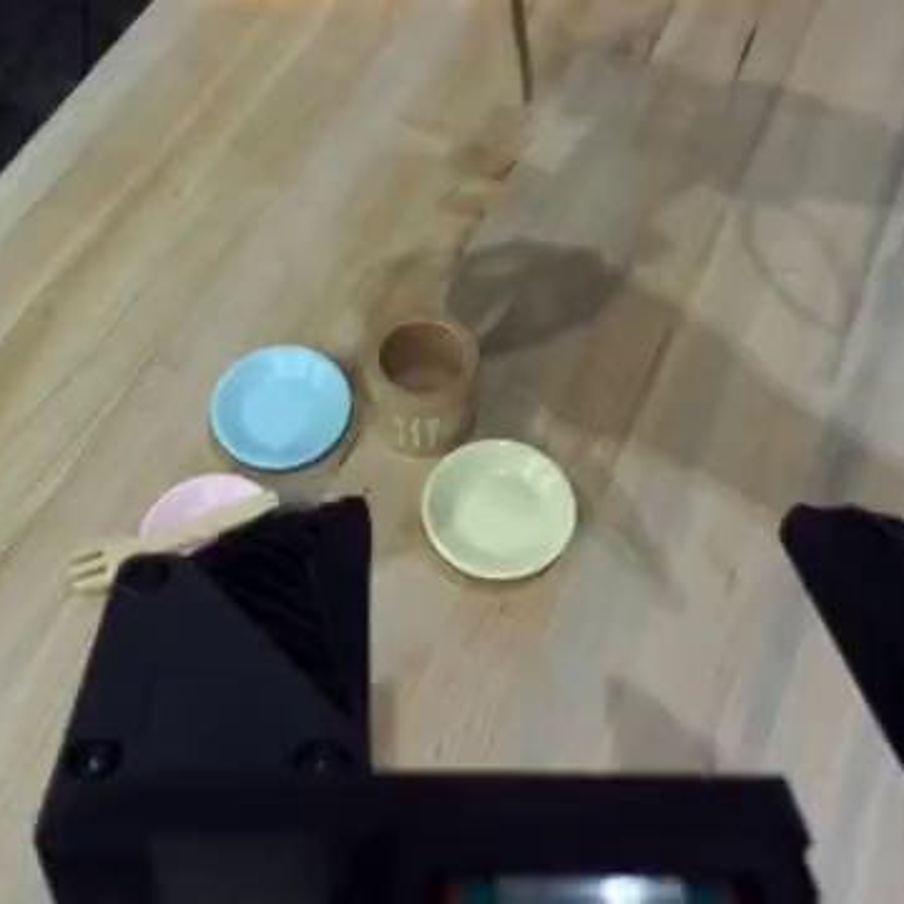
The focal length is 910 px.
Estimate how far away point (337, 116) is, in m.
0.63
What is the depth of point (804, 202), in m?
0.57
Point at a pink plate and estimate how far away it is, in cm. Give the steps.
Pixel: (209, 490)
Endpoints: (143, 519), (245, 478)
Span in pixels = √((245 - 143)² + (519 - 478)²) = 110 px
Physical span ≈ 5.9 cm
Distance = focal length · physical span / span in pixels = 910 · 5.9 / 110 = 48.8 cm
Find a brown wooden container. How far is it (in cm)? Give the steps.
Pixel: (420, 352)
Endpoints: (420, 315), (420, 455)
Span in pixels = 455 - 315 = 140 px
Physical span ≈ 7.6 cm
Distance = focal length · physical span / span in pixels = 910 · 7.6 / 140 = 49.4 cm
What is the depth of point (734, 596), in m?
0.46
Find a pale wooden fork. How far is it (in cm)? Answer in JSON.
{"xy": [96, 561], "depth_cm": 48.6}
